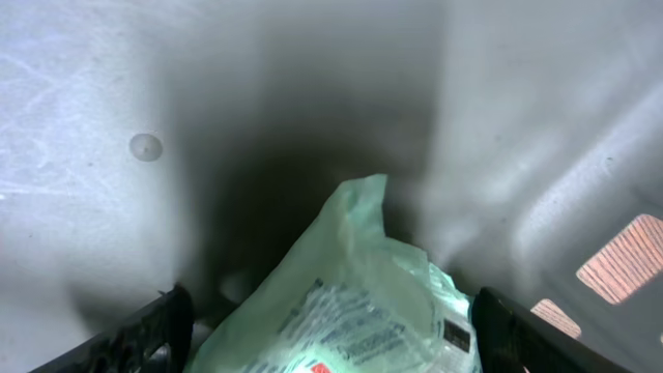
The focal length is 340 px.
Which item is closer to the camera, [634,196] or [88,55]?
[88,55]

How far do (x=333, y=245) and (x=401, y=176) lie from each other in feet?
0.091

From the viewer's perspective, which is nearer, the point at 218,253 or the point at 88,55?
the point at 88,55

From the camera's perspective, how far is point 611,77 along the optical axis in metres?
0.091

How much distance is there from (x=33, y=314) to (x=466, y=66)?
132 mm

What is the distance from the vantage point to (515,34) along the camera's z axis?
8.3cm

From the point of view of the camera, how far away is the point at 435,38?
80 millimetres

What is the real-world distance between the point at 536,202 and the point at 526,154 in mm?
16

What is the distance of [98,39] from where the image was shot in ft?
0.231

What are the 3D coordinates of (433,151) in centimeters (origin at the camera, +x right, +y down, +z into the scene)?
(2.7, -1.0, 9.1)

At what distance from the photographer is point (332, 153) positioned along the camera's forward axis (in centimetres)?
8.8

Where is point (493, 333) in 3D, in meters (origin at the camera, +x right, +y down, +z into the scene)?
(0.039, 0.035, 0.081)

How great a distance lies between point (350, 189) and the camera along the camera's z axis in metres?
0.088

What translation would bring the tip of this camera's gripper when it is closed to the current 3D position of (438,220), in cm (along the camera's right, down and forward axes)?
(3.2, -2.4, 0.4)

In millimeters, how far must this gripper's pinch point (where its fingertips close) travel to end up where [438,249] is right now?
37

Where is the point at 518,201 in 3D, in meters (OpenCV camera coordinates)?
(0.056, 0.004, 0.101)

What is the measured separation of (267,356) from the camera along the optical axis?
0.251 ft

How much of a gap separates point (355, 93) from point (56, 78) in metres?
0.066

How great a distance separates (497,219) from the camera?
0.101 metres

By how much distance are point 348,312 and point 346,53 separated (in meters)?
0.060

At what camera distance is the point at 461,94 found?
0.086 metres

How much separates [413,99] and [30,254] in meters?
0.104

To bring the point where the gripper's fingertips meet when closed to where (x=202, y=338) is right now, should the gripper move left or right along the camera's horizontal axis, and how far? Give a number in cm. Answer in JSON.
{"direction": "left", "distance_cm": 3.9}
